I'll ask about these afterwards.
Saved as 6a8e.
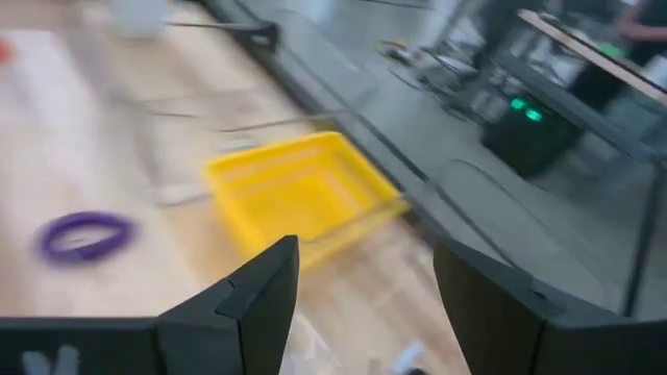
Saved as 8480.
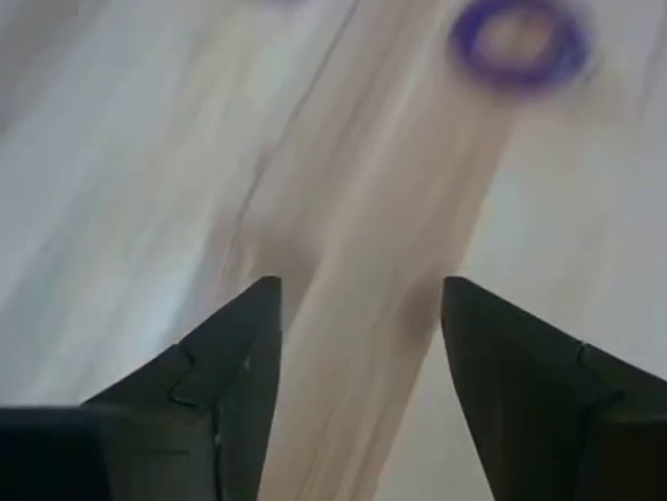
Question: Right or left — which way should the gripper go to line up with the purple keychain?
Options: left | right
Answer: right

